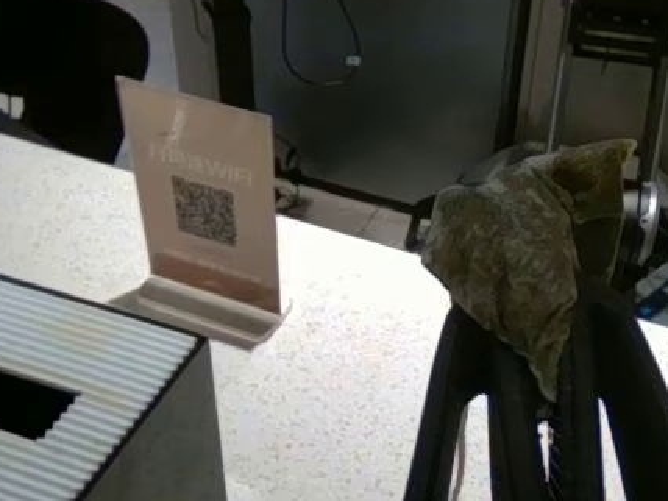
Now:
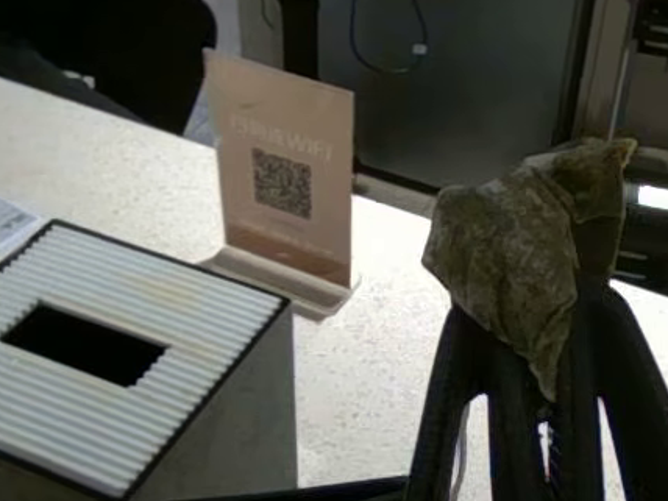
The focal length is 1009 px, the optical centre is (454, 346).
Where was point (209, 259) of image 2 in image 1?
[135, 291]
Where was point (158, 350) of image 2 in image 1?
[68, 398]
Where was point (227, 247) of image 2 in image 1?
[153, 277]
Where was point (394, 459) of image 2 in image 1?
[330, 490]
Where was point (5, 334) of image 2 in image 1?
out of view
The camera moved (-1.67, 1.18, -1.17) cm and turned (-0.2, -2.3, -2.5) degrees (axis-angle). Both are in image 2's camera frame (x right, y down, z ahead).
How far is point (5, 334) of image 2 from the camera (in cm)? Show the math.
In image 1: out of view, so can't triangulate
Estimated depth ≈ 44.4 cm
